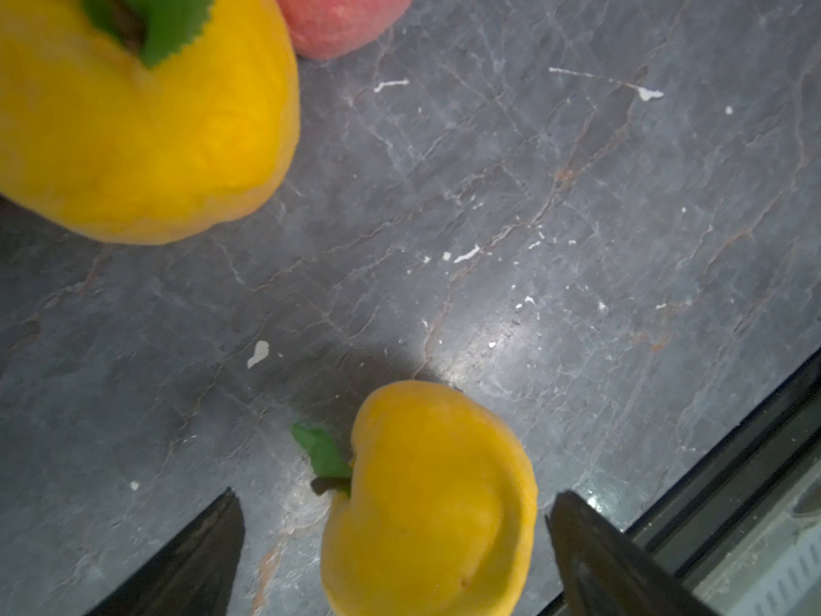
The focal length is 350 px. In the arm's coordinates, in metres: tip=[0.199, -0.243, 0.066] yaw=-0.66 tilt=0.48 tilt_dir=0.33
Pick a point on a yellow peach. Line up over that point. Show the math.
Yellow peach: at (431, 512)
Going straight down, the gripper lands at: (395, 507)
Offset right in the picture ≈ 0.008 m
Offset up in the picture ≈ 0.001 m
Picture right, in the arm's axes = (cos(yaw), sin(yaw)) = (cos(-0.66), sin(-0.66)) = (0.790, -0.613)
Picture up, in the arm's axes = (-sin(yaw), cos(yaw)) = (0.613, 0.790)
Move = offset right · picture right + offset up · picture up = 0.008 · (0.790, -0.613) + 0.001 · (0.613, 0.790) = (0.007, -0.004) m
Goal = tip + move = (0.199, -0.243) + (0.007, -0.004) = (0.206, -0.247) m
Length of the move = √(0.007² + (-0.004)²) = 0.008 m
Lined up before the move (within 0.02 m)? 0.008 < 0.02, so yes
